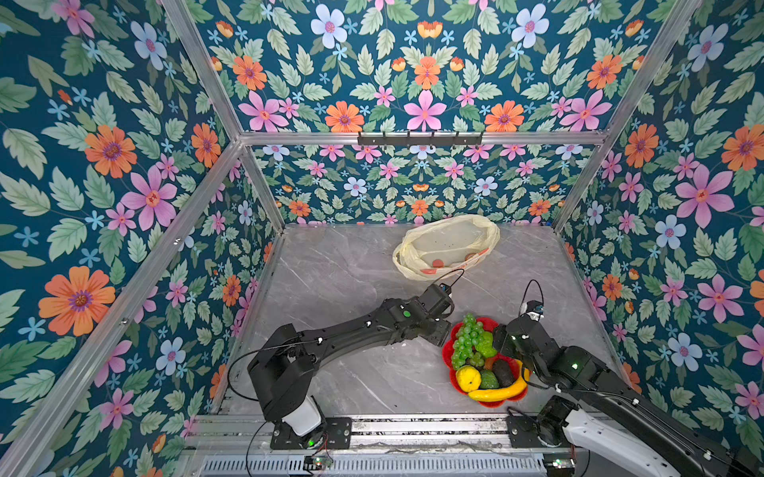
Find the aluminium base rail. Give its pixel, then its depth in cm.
(431, 434), 76.6 cm
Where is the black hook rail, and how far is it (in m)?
(408, 140), 0.942 m
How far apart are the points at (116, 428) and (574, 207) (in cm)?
147.6
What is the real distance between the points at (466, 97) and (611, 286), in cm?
76.8
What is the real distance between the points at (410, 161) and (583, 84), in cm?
55.6
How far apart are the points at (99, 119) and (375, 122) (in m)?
0.631
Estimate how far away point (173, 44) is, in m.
0.706
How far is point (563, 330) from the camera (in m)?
0.941
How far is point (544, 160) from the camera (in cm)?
103.9
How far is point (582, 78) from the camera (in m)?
0.823
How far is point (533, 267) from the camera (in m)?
1.100
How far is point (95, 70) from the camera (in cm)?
53.5
